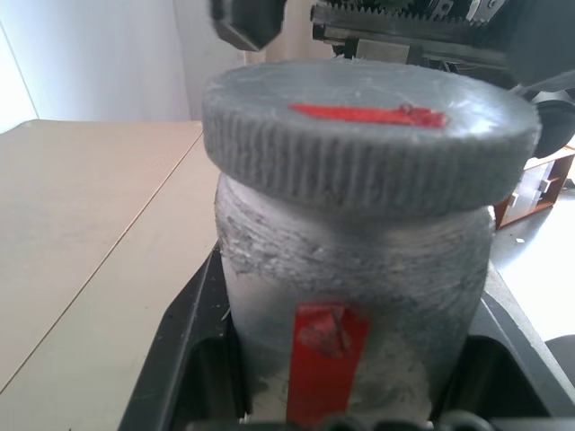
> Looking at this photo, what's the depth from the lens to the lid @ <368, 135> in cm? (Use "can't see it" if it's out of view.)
4.9 centimetres.
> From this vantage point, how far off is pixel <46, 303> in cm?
29.0 centimetres.
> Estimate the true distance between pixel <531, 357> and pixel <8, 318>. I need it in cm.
34.6 centimetres.
